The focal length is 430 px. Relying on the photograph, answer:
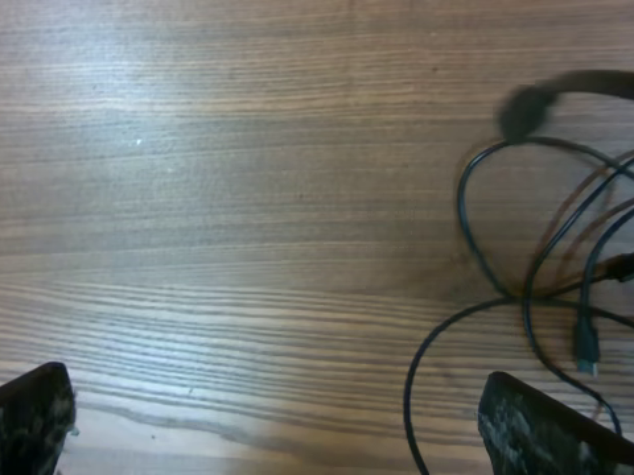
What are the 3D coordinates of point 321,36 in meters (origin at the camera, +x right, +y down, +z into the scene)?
(0.002, -0.126, 0.268)

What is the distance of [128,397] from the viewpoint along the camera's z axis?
0.336m

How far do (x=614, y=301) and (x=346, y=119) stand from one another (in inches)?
8.58

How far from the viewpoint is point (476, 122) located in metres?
0.277

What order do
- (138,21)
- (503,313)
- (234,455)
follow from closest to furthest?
(138,21)
(503,313)
(234,455)

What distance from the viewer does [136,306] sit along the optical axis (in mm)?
316

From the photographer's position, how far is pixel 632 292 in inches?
11.83

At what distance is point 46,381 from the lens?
81 mm

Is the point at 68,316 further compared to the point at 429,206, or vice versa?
the point at 68,316

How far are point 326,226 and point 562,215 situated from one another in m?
0.152

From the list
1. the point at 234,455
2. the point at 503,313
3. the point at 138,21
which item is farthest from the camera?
the point at 234,455

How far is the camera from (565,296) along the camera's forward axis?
30.3 cm

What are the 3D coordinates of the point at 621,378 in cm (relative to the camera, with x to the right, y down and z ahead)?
(21.3, 9.9, 31.6)

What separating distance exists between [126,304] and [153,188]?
0.094 metres

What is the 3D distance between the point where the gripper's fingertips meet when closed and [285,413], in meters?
0.261

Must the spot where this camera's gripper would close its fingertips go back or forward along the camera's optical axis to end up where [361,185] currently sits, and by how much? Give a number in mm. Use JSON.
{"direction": "forward", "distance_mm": 194}

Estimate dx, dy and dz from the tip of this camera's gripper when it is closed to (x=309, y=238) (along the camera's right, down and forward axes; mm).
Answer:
(3, -34, 204)

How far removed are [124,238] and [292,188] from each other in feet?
0.423

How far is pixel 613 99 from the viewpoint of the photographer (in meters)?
0.272

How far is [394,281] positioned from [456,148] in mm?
97

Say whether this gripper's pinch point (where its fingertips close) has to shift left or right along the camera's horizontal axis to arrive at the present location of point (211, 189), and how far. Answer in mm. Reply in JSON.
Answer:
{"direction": "left", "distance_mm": 64}

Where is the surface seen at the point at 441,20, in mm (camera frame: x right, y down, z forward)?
(75, -131, 264)

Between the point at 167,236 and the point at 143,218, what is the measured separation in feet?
0.070

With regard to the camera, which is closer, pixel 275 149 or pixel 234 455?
pixel 275 149

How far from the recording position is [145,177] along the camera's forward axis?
0.958ft

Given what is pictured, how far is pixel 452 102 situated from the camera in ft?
0.901

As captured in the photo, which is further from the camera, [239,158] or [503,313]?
[503,313]
